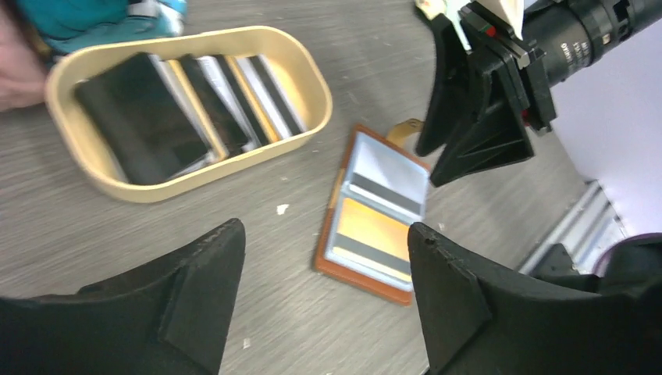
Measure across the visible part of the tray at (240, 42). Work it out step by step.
Physical size ≈ 19.1 cm
Edge pixels: (67, 146), (308, 52)
Size in pixels = sqrt((308 - 67)^2 + (146 - 52)^2) = 259 px
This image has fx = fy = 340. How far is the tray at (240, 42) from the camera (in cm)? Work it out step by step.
Distance = focal length * physical size / size in pixels = 340 * 19.1 / 259 = 25.1 cm
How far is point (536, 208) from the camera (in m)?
0.469
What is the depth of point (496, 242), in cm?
40.6
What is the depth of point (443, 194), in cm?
38.7
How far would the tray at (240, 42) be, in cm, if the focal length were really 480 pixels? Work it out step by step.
Distance = focal length * physical size / size in pixels = 480 * 19.1 / 259 = 35.4 cm
